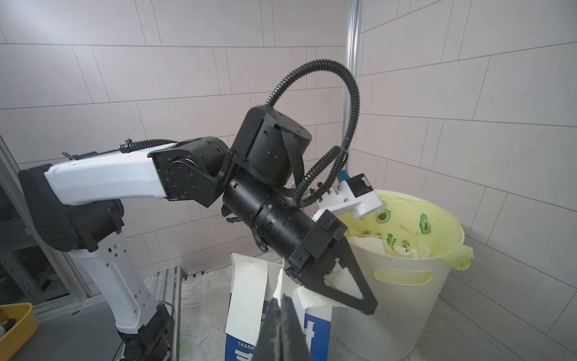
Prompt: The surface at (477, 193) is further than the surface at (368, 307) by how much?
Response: 24.2 cm

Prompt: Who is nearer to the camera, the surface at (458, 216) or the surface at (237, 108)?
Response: The surface at (458, 216)

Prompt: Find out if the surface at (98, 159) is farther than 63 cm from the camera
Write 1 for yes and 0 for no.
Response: 0

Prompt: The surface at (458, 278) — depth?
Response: 54.3 cm

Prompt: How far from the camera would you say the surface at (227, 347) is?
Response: 38.9 cm

